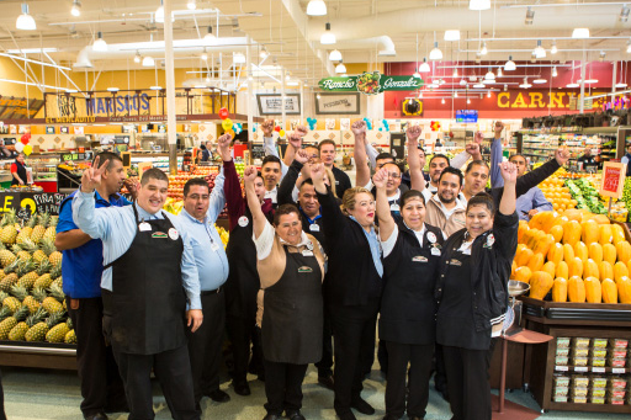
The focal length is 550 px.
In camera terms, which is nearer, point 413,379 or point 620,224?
point 413,379

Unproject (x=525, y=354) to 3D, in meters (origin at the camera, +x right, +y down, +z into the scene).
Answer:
(1.59, 1.09, 4.16)

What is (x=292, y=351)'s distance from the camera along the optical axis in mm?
3434

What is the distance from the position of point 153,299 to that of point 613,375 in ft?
10.2

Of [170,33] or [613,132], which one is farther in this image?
[613,132]

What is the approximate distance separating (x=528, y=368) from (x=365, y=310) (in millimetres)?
1543

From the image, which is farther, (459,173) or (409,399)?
(459,173)

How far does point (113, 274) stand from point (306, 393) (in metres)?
1.79

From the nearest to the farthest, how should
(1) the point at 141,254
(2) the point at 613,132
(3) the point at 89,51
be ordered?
(1) the point at 141,254 → (2) the point at 613,132 → (3) the point at 89,51

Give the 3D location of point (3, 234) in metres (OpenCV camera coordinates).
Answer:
(-2.63, 0.21, 4.67)

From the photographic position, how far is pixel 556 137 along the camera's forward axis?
53.5 feet

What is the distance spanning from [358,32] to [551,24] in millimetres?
4810

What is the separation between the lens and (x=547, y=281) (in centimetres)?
383

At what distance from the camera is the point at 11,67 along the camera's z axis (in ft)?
91.5

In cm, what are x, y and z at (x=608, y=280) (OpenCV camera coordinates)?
(203, 49, 382)

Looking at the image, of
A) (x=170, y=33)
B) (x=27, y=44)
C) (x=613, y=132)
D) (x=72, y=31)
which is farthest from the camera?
(x=27, y=44)

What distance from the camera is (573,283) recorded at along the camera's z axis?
3808mm

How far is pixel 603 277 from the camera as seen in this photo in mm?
3922

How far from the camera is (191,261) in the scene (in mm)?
3384

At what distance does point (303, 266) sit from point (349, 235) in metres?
0.34

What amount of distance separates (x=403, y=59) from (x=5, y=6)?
18460 millimetres

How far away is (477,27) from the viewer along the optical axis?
1378cm

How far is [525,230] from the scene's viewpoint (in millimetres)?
4576
